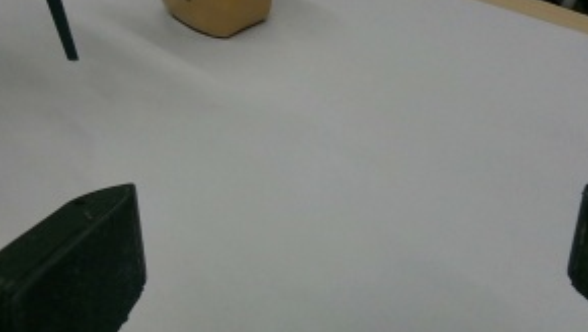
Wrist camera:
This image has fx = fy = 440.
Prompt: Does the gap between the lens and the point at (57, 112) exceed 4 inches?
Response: Yes.

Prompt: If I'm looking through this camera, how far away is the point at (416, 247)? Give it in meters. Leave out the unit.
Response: 0.195

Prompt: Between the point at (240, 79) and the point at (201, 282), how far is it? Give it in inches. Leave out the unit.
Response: 5.7

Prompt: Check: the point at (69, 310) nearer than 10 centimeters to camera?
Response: Yes.

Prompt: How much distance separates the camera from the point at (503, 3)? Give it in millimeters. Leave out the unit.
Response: 419

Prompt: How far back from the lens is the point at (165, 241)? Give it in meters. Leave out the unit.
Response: 0.197

